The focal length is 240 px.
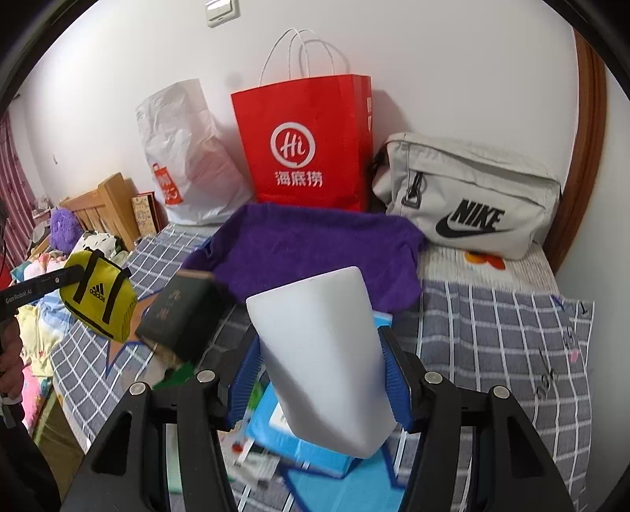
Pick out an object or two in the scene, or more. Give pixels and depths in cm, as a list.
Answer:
- blue box (299,445): 15.2 cm
- white foam block (323,355): 8.8 cm

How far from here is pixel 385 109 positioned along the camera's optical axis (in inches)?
15.11

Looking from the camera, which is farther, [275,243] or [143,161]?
[143,161]

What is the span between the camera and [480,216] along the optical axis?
1.042ft

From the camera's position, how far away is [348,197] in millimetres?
414

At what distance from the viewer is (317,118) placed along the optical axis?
33.0 centimetres

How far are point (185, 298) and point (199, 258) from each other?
0.122 m

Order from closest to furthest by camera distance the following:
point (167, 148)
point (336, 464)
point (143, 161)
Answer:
1. point (336, 464)
2. point (167, 148)
3. point (143, 161)

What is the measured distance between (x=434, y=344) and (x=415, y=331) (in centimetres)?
3.2

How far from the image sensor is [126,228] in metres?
0.766

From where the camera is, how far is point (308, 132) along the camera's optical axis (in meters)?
0.351

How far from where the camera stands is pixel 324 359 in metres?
0.087

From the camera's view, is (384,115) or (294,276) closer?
(294,276)

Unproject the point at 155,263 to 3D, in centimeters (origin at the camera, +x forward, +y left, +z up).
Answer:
(43.1, 35.0, 1.1)

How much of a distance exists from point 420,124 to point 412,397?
1.572 feet

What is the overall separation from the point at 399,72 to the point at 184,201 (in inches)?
19.58

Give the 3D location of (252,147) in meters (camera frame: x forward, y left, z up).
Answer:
(0.405, 0.127, 0.229)

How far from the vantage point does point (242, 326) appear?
0.306 meters
